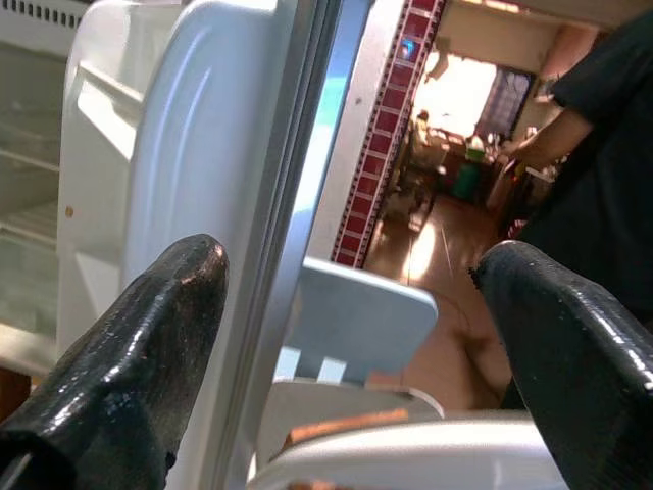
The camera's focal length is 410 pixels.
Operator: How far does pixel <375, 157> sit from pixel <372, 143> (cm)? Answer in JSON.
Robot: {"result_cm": 3.3}
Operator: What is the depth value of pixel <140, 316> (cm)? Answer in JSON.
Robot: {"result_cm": 6.5}
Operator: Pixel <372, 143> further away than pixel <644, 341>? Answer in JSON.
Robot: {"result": true}
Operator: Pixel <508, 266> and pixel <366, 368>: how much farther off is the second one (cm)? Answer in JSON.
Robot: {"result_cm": 69.6}
